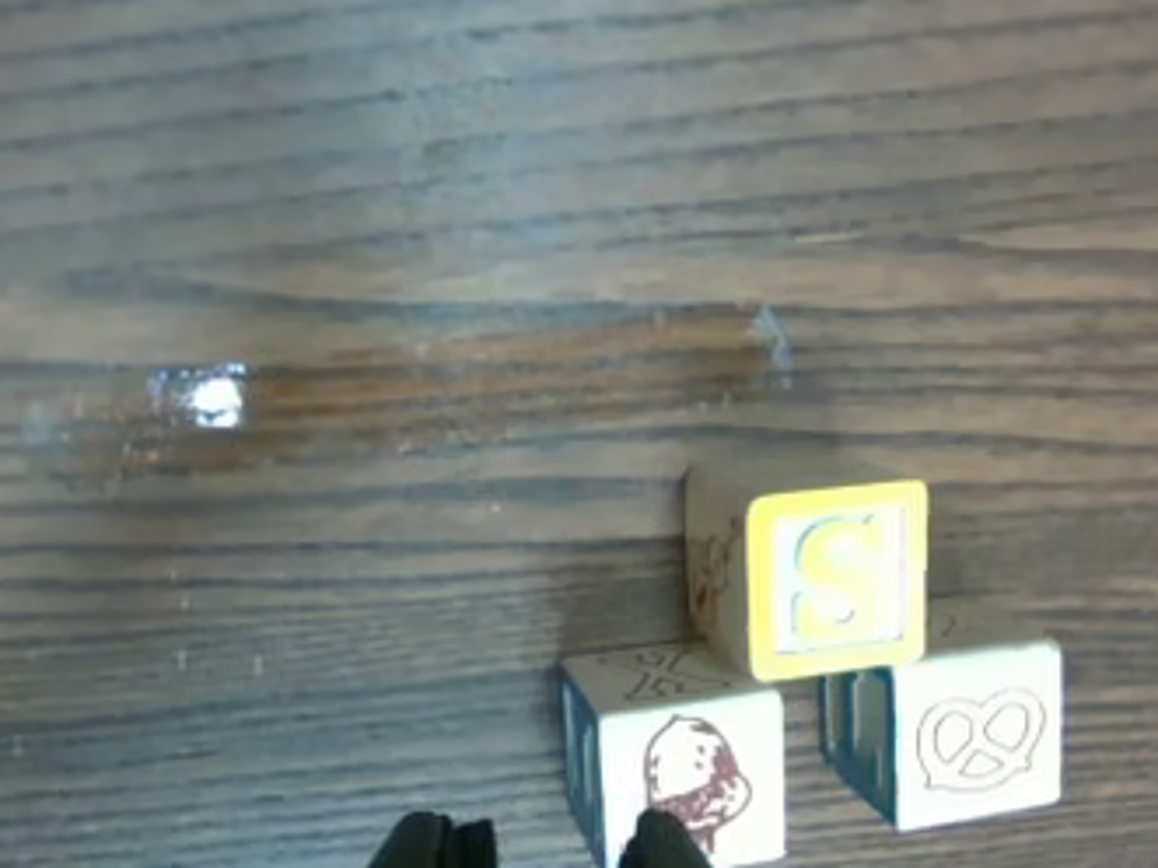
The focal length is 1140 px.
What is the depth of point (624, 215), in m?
0.195
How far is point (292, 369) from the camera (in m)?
0.190
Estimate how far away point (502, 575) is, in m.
0.201
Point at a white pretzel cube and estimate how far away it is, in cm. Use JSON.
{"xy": [942, 729], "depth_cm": 18.6}
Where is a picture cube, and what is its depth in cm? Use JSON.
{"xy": [802, 526], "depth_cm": 17.7}
